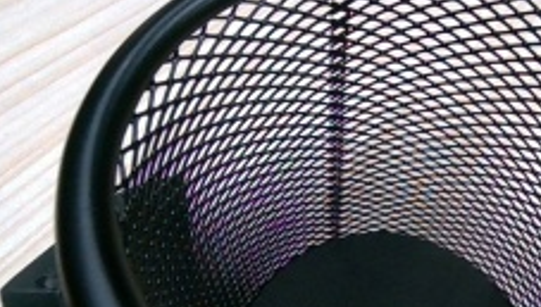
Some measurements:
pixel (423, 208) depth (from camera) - 15.0 cm
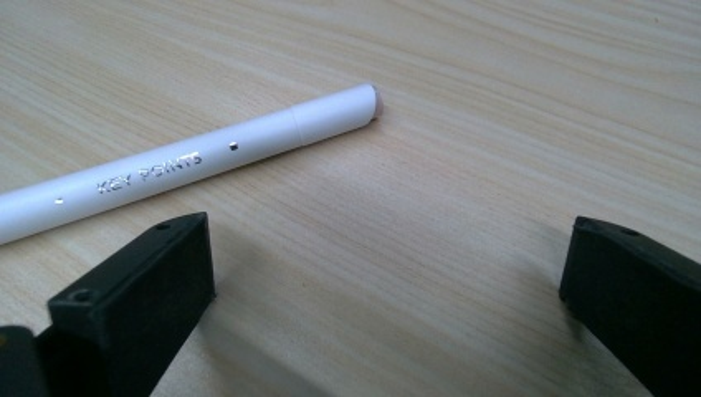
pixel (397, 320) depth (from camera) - 9.3 cm
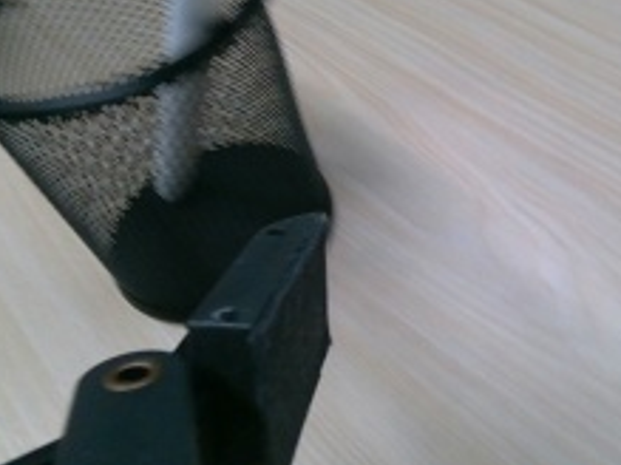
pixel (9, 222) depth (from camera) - 27.6 cm
